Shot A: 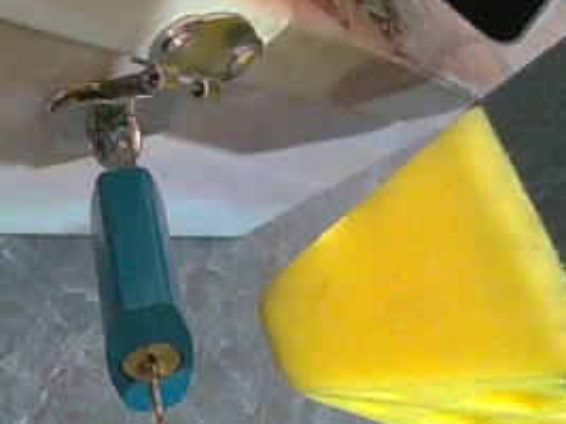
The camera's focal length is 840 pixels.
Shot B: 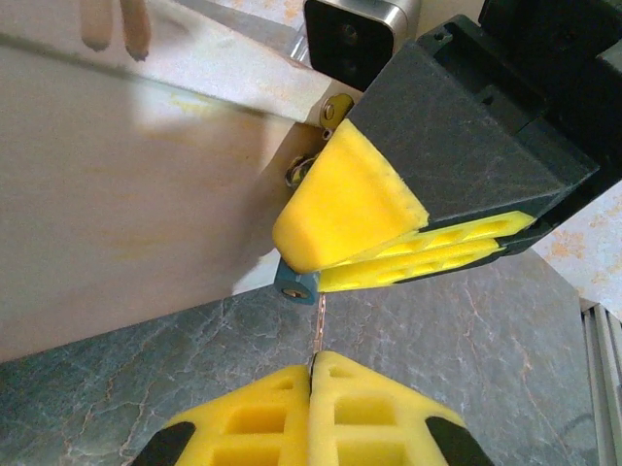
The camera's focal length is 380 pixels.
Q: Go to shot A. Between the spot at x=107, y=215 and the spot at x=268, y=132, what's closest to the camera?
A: The spot at x=107, y=215.
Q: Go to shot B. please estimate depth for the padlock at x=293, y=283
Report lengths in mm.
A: ~110 mm.
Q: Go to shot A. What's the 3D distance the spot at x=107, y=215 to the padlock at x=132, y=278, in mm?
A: ~12 mm.
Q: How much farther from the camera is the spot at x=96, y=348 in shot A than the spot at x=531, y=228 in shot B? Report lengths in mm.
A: 61 mm.
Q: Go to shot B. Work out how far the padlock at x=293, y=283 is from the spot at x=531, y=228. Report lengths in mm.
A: ~78 mm.
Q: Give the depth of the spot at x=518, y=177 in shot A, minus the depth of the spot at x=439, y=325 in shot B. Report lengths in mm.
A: -216 mm.
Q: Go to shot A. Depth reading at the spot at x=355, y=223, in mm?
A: ~109 mm.
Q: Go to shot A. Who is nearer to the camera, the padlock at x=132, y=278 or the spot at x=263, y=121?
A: The padlock at x=132, y=278.
